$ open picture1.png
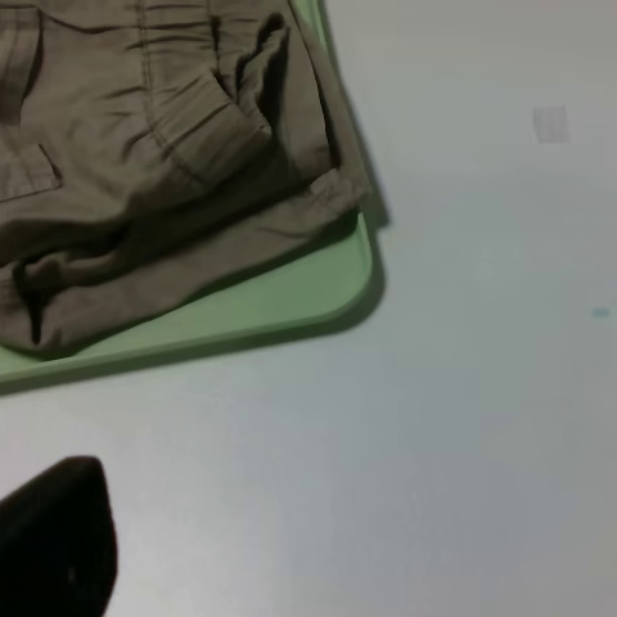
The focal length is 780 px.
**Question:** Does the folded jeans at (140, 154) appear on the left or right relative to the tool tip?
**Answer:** left

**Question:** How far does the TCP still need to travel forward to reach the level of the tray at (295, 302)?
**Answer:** about 10.9 inches

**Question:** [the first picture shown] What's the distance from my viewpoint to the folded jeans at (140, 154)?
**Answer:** about 15.8 inches

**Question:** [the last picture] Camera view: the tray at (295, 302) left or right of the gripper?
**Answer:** left

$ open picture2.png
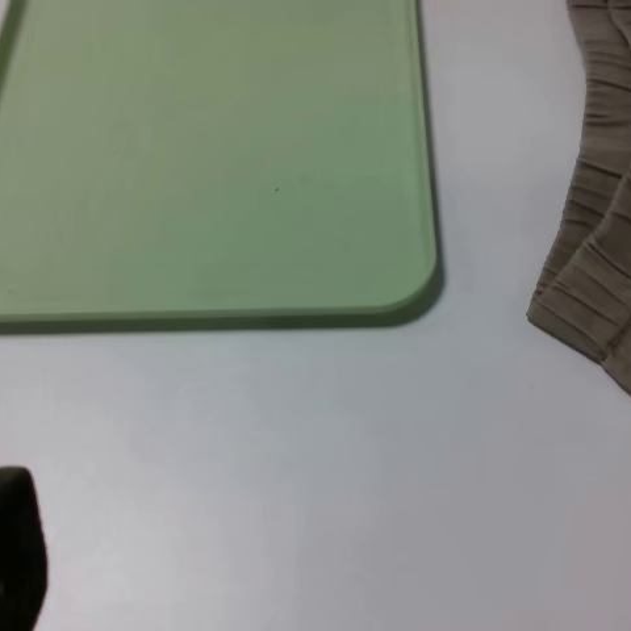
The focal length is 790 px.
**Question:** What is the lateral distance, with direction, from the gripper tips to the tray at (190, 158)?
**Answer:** left: 3.5 inches

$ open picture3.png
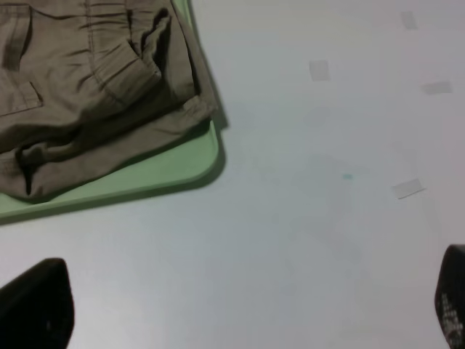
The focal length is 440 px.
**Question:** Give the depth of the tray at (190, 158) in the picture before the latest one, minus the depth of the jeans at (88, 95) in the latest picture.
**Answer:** 2.5 inches

